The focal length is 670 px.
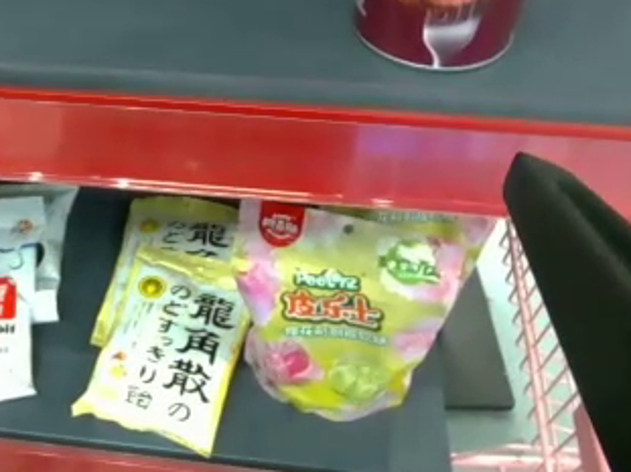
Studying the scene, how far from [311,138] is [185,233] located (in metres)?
0.454

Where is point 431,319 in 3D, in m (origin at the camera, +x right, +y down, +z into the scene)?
(0.082, 0.061, 0.524)

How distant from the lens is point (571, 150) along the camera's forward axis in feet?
0.902

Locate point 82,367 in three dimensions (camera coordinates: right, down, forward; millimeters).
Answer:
(-222, 126, 610)

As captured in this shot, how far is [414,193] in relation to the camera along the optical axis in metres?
0.279

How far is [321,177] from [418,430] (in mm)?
408

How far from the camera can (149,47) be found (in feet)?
0.882

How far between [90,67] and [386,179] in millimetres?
128

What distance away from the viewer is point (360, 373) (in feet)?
1.877

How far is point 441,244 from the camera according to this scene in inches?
19.92

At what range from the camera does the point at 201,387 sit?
596 mm

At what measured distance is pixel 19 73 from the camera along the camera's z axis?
0.253 m

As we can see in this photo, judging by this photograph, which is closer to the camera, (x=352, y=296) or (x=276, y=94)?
(x=276, y=94)

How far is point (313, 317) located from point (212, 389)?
128 mm

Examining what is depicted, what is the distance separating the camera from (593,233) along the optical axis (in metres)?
0.109

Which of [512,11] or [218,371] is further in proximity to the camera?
[218,371]

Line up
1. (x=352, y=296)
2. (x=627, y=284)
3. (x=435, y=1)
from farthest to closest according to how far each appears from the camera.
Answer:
1. (x=352, y=296)
2. (x=435, y=1)
3. (x=627, y=284)

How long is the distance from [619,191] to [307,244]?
268mm

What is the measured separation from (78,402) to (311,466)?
212 mm

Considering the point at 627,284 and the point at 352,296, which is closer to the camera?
the point at 627,284

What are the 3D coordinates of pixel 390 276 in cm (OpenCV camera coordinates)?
(5.2, 3.0, 51.3)

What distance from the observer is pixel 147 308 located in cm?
62.7

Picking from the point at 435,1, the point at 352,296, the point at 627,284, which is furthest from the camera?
the point at 352,296
